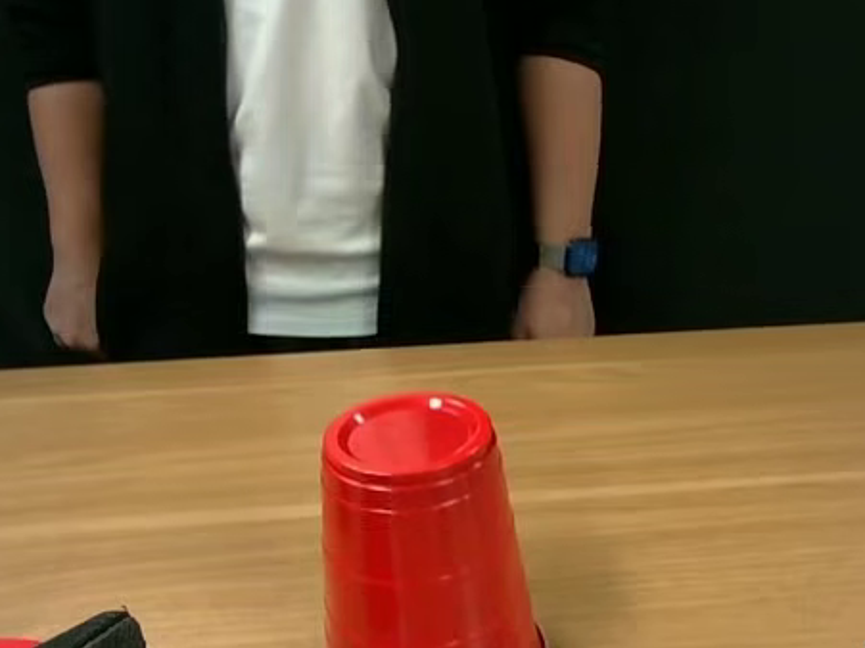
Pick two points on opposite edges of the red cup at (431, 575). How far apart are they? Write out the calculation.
True size ≈ 7.5 cm
Opposite edges: (325, 575), (524, 575)
Size in the image = 524 − 325 = 199 px
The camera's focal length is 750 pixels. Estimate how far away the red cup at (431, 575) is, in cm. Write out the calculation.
Depth = focal length × true size ÷ size in the image = 750 × 7.5 ÷ 199 = 28.3 cm
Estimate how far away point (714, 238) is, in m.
0.836
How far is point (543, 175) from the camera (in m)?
0.680
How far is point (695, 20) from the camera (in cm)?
74.8
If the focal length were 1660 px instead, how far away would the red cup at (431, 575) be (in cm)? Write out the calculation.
Depth = focal length × true size ÷ size in the image = 1660 × 7.5 ÷ 199 = 62.6 cm
